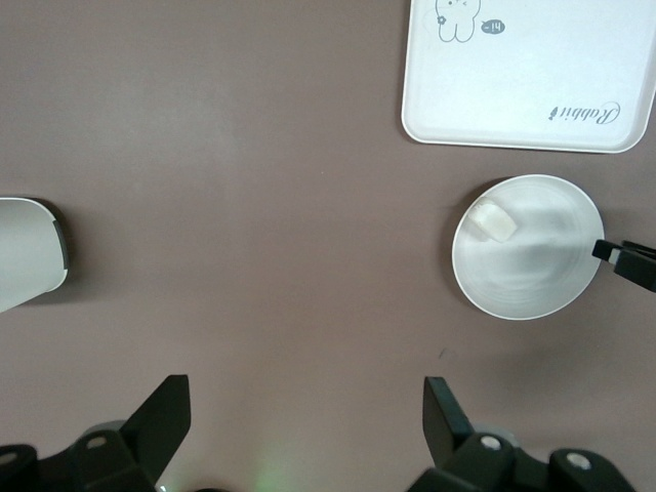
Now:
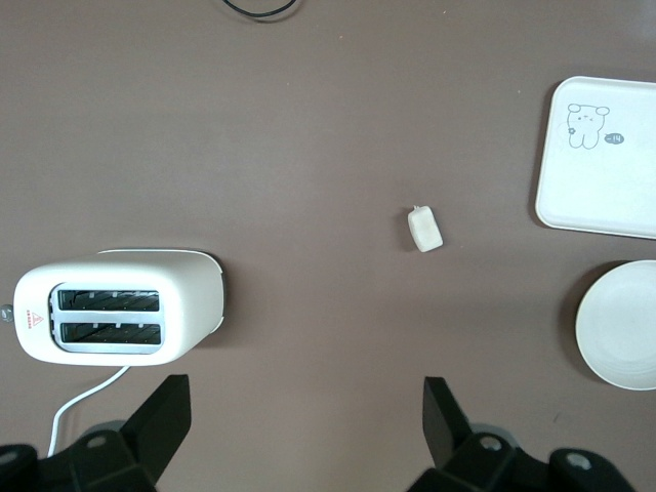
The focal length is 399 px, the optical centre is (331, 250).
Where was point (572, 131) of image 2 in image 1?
[442, 20]
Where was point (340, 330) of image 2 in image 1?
[199, 275]
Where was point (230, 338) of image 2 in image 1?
[81, 292]
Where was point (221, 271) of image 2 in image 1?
[54, 218]
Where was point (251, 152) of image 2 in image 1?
[64, 73]
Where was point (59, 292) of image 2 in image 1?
out of view
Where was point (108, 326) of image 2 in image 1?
out of view
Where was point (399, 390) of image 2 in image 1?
[270, 334]
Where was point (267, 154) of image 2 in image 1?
[83, 75]
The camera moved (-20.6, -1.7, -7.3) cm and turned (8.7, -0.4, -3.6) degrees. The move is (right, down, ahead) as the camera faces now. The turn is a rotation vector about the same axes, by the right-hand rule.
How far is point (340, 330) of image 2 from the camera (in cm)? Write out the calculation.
Same point in image 1: (199, 275)
Lens distortion: small
Corrected for the turn = (199, 275) rotated by (-8.7, 0.4, 3.6) degrees = (196, 328)
Parallax in x = 196 - 340 = -144 px
Pixels from centre = 196 - 331 = -135 px
Depth = (focal length * move right - pixels from centre * move ahead) / parallax = (399 * (-20.6) - (-135) * (-7.3)) / (-144) = (-8219.4 - 985.5) / (-144) = -9204.9 / (-144) = 63.9 cm
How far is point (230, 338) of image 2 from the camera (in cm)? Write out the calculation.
Same point in image 1: (81, 292)
Lens distortion: small
Corrected for the turn = (81, 292) rotated by (-8.7, 0.4, 3.6) degrees = (75, 338)
Parallax in x = 75 - 230 = -155 px
Pixels from centre = 75 - 331 = -256 px
Depth = (focal length * move right - pixels from centre * move ahead) / parallax = (399 * (-20.6) - (-256) * (-7.3)) / (-155) = (-8219.4 - 1868.8) / (-155) = -10088.2 / (-155) = 65.1 cm
